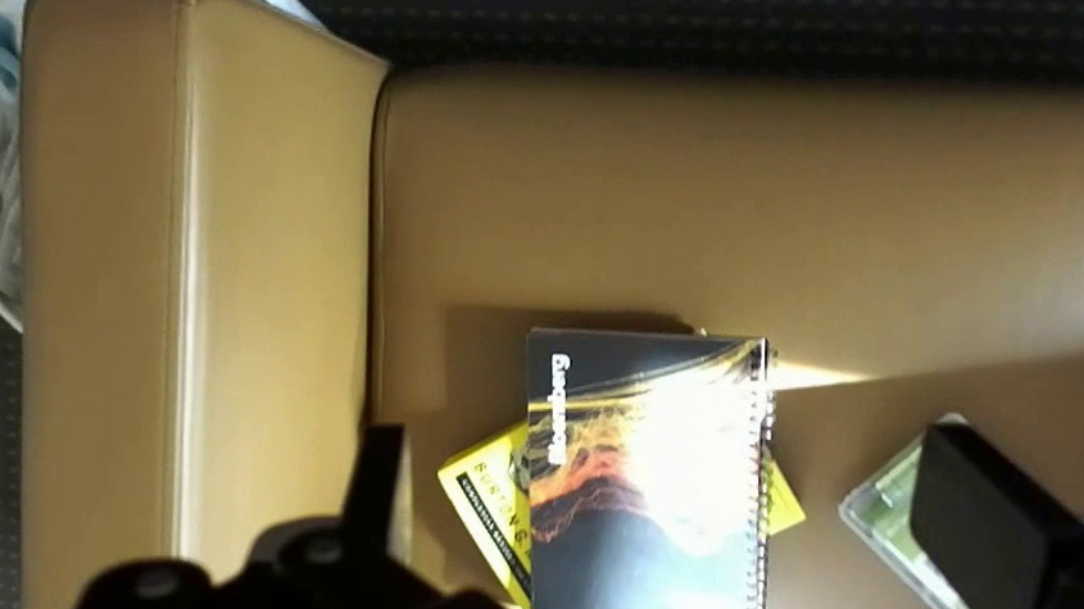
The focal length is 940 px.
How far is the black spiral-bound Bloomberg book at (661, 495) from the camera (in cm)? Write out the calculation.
Actual span: about 15.4 cm
Edges: (529, 494), (767, 496)
Span in the image = sqrt((767 - 529)^2 + (496 - 494)^2) = 238 px
Distance = focal length * actual span / span in the image = 940 * 15.4 / 238 = 60.8 cm
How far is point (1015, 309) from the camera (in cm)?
60.3
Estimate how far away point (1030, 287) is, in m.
0.600
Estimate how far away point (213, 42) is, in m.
0.471
